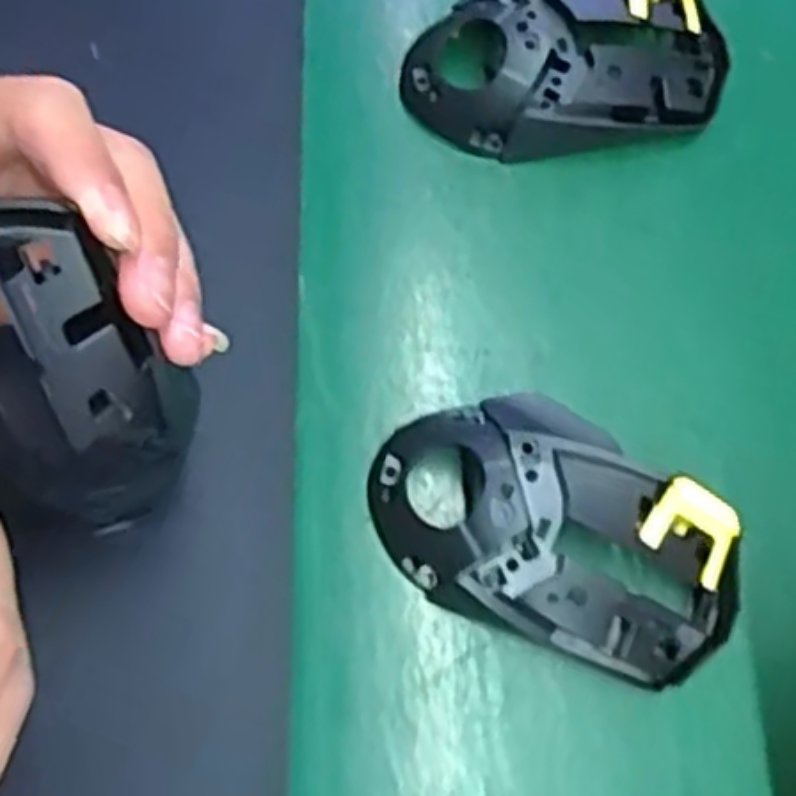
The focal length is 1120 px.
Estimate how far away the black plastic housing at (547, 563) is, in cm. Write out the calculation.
Edges: (375, 457), (740, 600)
Actual span ≈ 12.3 cm
Apparent span = sqrt((740 - 375)^2 + (600 - 457)^2) = 392 px
Depth = focal length * actual span / apparent span = 1120 * 12.3 / 392 = 35.1 cm
